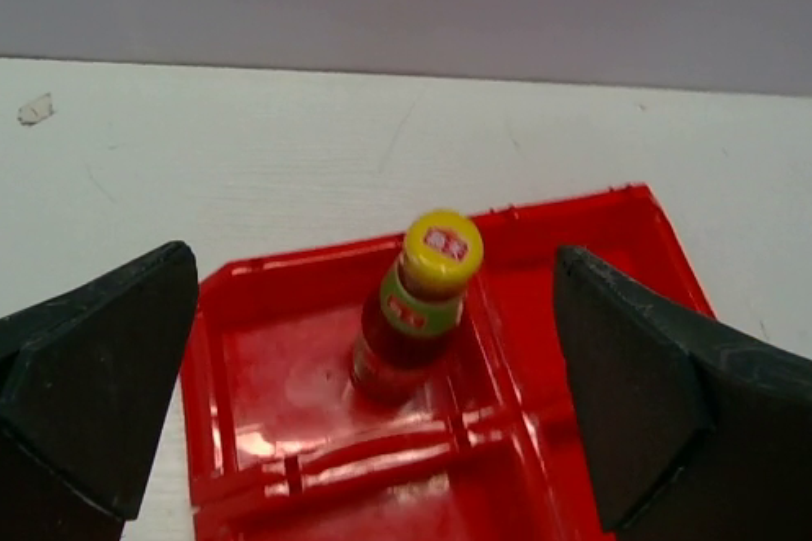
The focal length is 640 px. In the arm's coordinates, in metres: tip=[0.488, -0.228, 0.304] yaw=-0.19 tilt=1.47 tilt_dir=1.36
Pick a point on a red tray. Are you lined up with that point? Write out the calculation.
Red tray: at (314, 478)
Going straight down, the gripper lands at: (314, 445)
Error right in the image: about 0.001 m
Error up in the image: about -0.015 m
Image right, in the arm's axes = (cos(yaw), sin(yaw)) = (cos(-0.19), sin(-0.19)) = (0.982, -0.189)
Image up, in the arm's axes = (-sin(yaw), cos(yaw)) = (0.189, 0.982)
Move = error right * image right + error up * image up = 0.001 * (0.982, -0.189) + (-0.015) * (0.189, 0.982) = (-0.002, -0.015) m
Goal = tip + move = (0.488, -0.228) + (-0.002, -0.015) = (0.486, -0.243) m
Length of the move = sqrt((-0.002)^2 + (-0.015)^2) = 0.015 m
Lined up (within 0.02 m)? 0.015 < 0.02, so yes
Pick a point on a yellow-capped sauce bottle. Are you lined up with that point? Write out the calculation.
Yellow-capped sauce bottle: at (412, 317)
Going straight down, the gripper lands at: (314, 445)
Error right in the image: about 0.037 m
Error up in the image: about 0.044 m
Image right, in the arm's axes = (cos(yaw), sin(yaw)) = (cos(-0.19), sin(-0.19)) = (0.982, -0.189)
Image up, in the arm's axes = (-sin(yaw), cos(yaw)) = (0.189, 0.982)
Move = error right * image right + error up * image up = 0.037 * (0.982, -0.189) + 0.044 * (0.189, 0.982) = (0.045, 0.036) m
Goal = tip + move = (0.488, -0.228) + (0.045, 0.036) = (0.533, -0.192) m
Length of the move = sqrt(0.045^2 + 0.036^2) = 0.058 m
Lined up (within 0.02 m)? 0.058 >= 0.02, so no
